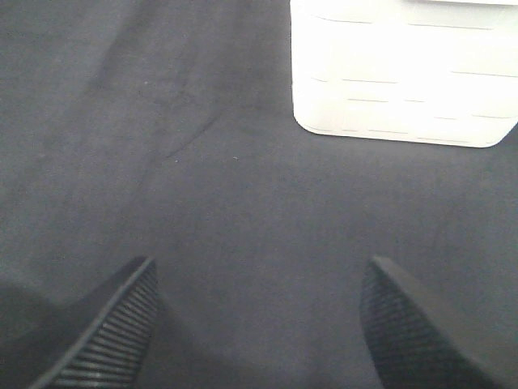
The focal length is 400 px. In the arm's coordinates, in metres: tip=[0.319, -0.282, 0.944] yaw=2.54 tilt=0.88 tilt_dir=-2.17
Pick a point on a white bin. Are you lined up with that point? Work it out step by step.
White bin: at (397, 73)
Going straight down, the gripper lands at: (253, 360)
Offset right in the picture ≈ 0.115 m
Offset up in the picture ≈ 0.205 m
Picture right, in the arm's axes = (cos(yaw), sin(yaw)) = (cos(2.54), sin(2.54)) = (-0.824, 0.566)
Picture up, in the arm's axes = (-sin(yaw), cos(yaw)) = (-0.566, -0.824)
Move = offset right × picture right + offset up × picture up = 0.115 × (-0.824, 0.566) + 0.205 × (-0.566, -0.824) = (-0.211, -0.104) m
New position = tip + move = (0.319, -0.282) + (-0.211, -0.104) = (0.108, -0.386) m
Distance to move = √((-0.211)² + (-0.104)²) = 0.235 m
Lined up (within 0.02 m)? 0.235 ≥ 0.02, so no
